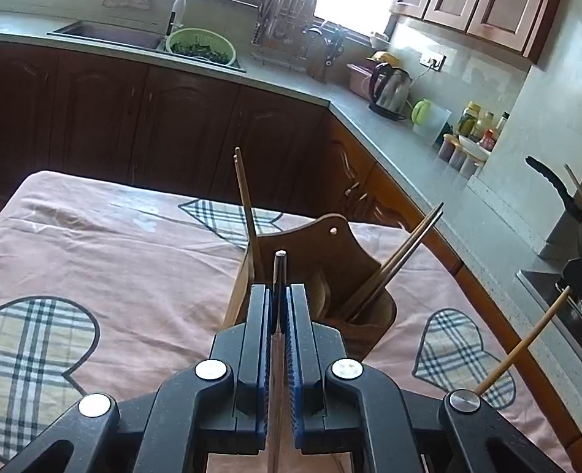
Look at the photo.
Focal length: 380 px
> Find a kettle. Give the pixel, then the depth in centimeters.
(390, 90), 158cm
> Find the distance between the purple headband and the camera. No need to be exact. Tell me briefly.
I can't tell, because I don't see any purple headband.
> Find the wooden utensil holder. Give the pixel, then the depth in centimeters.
(332, 270), 38cm
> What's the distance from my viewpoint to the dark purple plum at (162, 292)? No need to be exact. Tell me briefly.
No dark purple plum in view, so I can't say.
